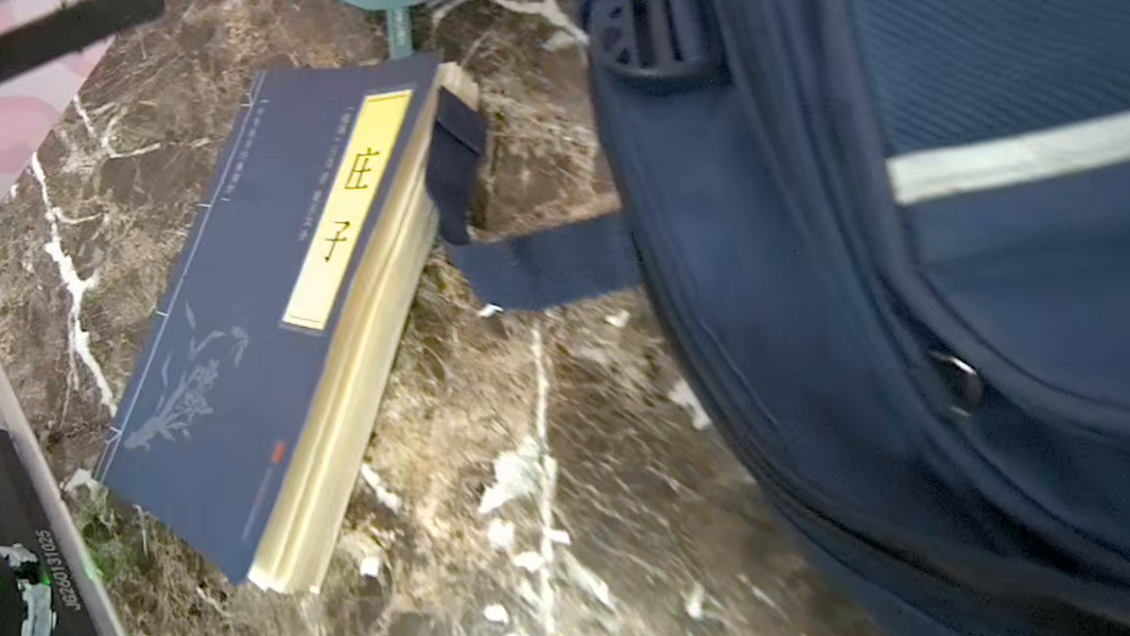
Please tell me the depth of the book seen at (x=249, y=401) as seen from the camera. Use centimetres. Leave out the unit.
26.0

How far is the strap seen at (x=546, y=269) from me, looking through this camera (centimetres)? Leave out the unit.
23.7

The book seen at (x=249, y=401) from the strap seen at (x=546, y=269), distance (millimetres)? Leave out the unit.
119

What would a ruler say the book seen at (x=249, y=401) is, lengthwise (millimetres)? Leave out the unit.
185

